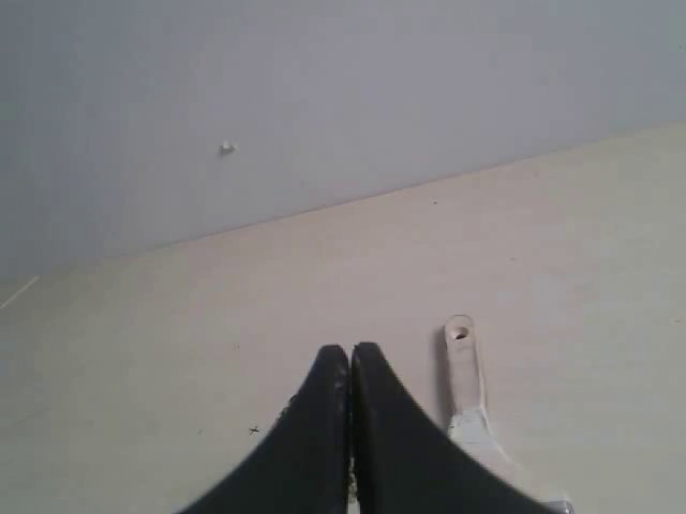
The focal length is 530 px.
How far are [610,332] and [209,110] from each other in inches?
22.08

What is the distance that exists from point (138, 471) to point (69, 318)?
0.40 m

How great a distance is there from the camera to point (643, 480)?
0.28 metres

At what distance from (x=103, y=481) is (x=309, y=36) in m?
0.51

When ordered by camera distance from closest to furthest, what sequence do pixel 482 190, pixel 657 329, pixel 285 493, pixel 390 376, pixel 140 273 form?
pixel 285 493
pixel 390 376
pixel 657 329
pixel 482 190
pixel 140 273

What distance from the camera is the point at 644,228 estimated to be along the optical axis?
45.0 cm

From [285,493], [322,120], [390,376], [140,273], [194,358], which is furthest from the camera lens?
[140,273]

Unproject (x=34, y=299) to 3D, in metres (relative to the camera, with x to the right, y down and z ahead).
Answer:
(-0.507, 0.104, 0.884)

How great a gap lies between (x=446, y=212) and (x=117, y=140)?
1.653 feet

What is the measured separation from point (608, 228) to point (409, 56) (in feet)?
0.96

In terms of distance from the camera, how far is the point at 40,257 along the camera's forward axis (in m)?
0.99

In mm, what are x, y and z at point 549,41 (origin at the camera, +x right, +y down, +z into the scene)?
(222, -208, 567)

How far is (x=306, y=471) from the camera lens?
0.07 meters

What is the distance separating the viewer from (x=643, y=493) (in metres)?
0.28

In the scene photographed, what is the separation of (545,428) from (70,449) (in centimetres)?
42.3

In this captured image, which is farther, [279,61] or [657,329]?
[279,61]

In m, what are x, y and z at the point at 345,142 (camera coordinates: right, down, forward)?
(0.006, -0.123, 0.695)

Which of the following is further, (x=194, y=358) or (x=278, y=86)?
(x=278, y=86)

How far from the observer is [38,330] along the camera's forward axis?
0.77 meters

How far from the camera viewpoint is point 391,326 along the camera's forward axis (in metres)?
0.47

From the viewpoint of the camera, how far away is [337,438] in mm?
80

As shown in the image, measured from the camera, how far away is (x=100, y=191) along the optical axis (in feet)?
2.81

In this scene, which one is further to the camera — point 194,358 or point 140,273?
point 140,273
